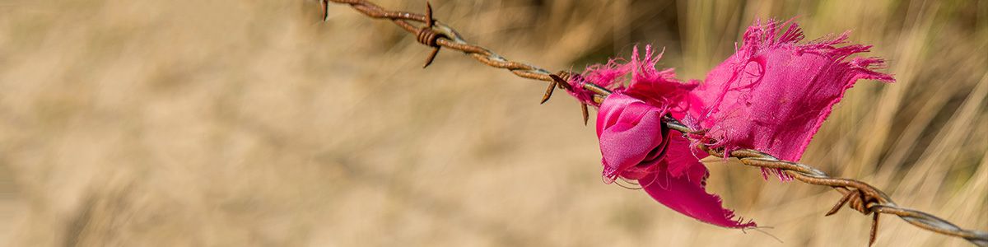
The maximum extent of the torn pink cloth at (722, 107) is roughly fourteen centimetres.
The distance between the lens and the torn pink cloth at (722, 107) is sixty-three centimetres.
